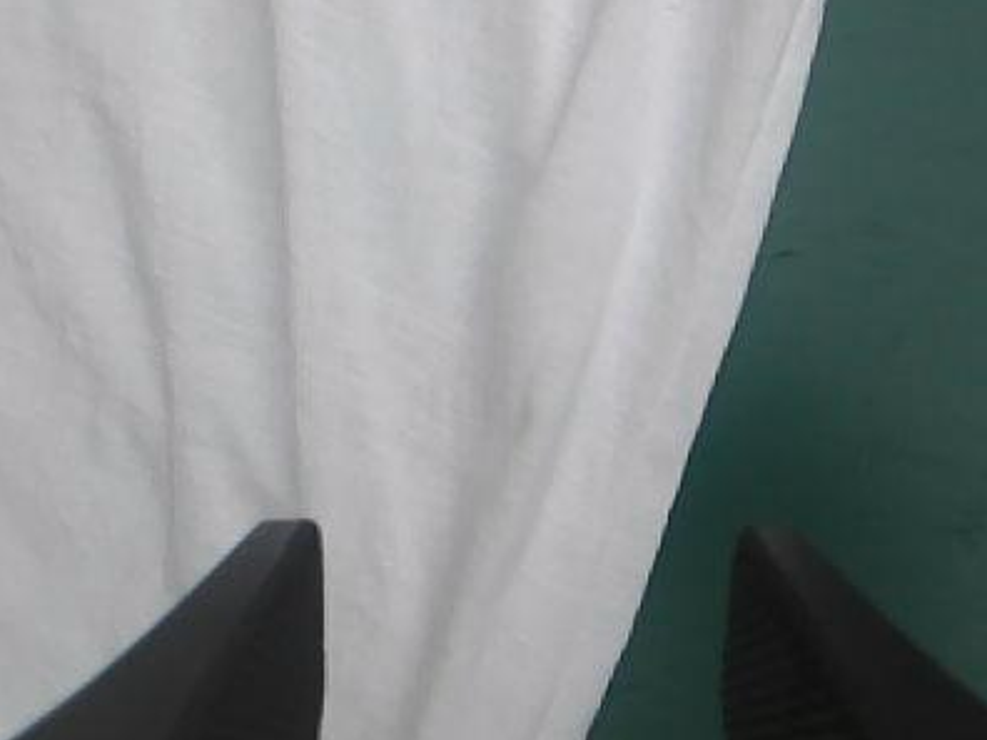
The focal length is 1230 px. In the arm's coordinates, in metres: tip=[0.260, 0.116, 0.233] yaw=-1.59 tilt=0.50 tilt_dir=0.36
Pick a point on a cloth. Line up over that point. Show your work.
Cloth: at (233, 140)
Spot straight below the gripper: (647, 504)
Error right in the image ≈ -0.099 m
Error up in the image ≈ 0.082 m
Image right, in the arm's axes = (cos(yaw), sin(yaw)) = (cos(-1.59), sin(-1.59)) = (-0.019, -1.000)
Image up, in the arm's axes = (-sin(yaw), cos(yaw)) = (1.000, -0.019)
Move = error right × image right + error up × image up = -0.099 × (-0.019, -1.000) + 0.082 × (1.000, -0.019) = (0.084, 0.097) m
New position = tip + move = (0.260, 0.116) + (0.084, 0.097) = (0.344, 0.213) m
Distance to move = √(0.084² + 0.097²) = 0.128 m
Lined up before moving (within 0.02 m)? 0.128 ≥ 0.02, so no
